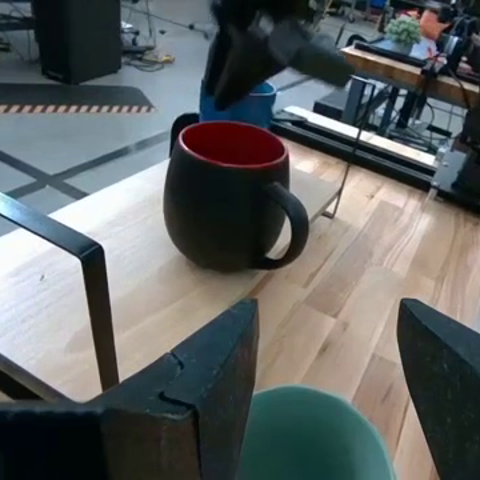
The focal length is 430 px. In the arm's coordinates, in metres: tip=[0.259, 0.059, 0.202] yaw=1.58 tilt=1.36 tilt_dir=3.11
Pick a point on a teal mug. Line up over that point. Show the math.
Teal mug: at (306, 434)
Where the gripper would land: below the picture
Offset right in the picture ≈ 0.023 m
Offset up in the picture ≈ 0.063 m
Picture right, in the arm's axes = (cos(yaw), sin(yaw)) = (cos(1.58), sin(1.58)) = (-0.009, 1.000)
Picture up, in the arm's axes = (-sin(yaw), cos(yaw)) = (-1.000, -0.009)
Move = offset right × picture right + offset up × picture up = 0.023 × (-0.009, 1.000) + 0.063 × (-1.000, -0.009) = (-0.063, 0.022) m
Target = tip + move = (0.259, 0.059) + (-0.063, 0.022) = (0.196, 0.081) m
Length of the move = √((-0.063)² + 0.022²) = 0.067 m
Already lined up (within 0.02 m)? 0.067 ≥ 0.02, so no
